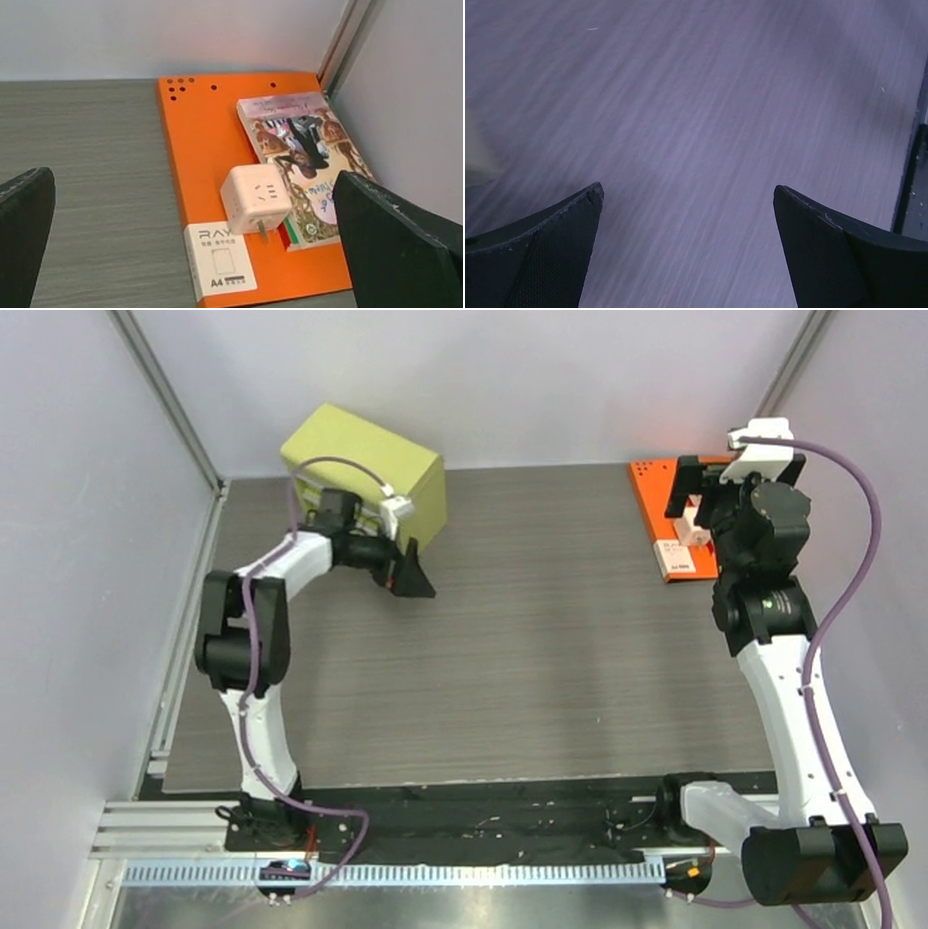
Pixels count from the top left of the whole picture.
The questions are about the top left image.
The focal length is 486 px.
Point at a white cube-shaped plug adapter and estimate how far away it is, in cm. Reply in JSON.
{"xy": [255, 199], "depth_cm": 50.0}
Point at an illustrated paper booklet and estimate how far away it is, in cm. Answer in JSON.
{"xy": [305, 162], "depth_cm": 57.6}
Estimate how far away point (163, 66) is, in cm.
67.0
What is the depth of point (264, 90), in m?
0.673
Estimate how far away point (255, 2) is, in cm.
60.4
